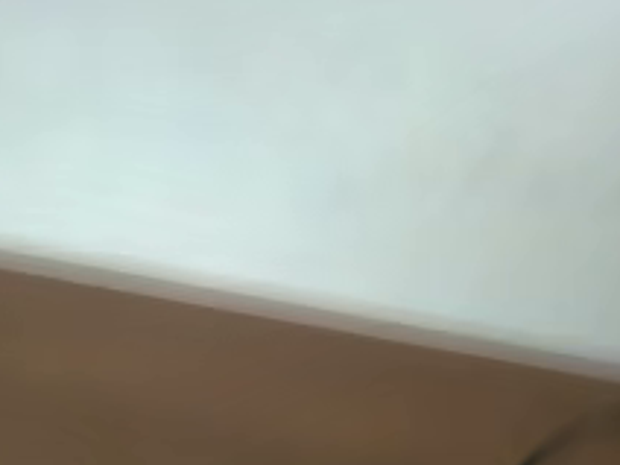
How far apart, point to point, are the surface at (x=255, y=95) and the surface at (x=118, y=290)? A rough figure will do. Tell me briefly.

Approximately 0.18m.

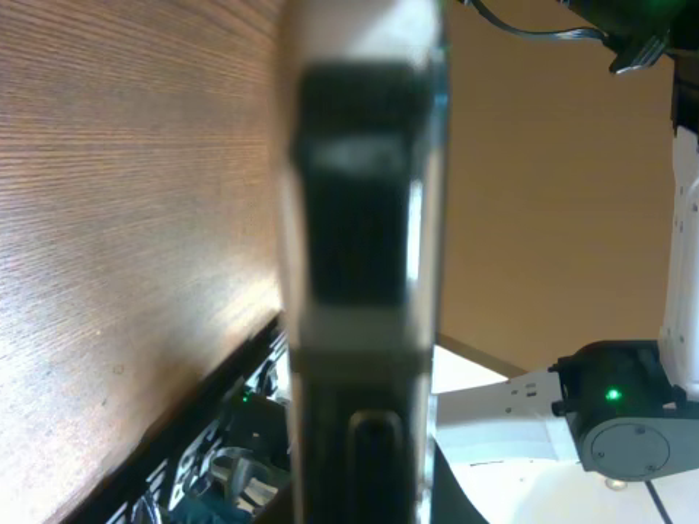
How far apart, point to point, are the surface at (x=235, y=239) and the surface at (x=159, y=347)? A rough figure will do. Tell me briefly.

Approximately 0.10m.

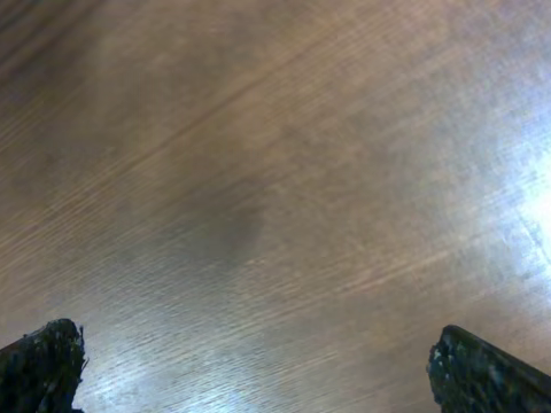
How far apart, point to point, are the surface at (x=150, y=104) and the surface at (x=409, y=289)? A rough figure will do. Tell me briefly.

Approximately 0.15m.

